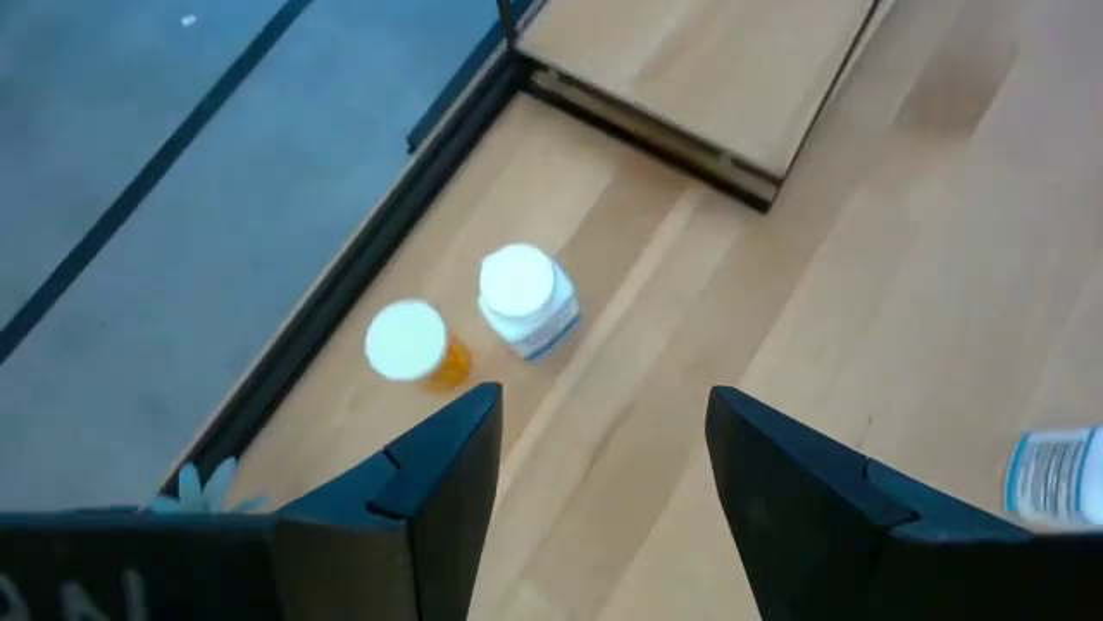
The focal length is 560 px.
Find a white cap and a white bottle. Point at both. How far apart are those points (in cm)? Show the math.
White cap: pixel (407, 330), depth ≈ 30.1 cm
White bottle: pixel (526, 287), depth ≈ 28.3 cm
Gap in the image plane ≈ 6.9 cm
Depth gap = 30.1 - 28.3 = 1.8 cm
Distance = √(gap in the image plane² + depth gap²) = √(6.9² + 1.8²) = 7.1 cm
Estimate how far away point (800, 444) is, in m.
0.08
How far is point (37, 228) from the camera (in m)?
1.49
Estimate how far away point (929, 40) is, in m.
0.39
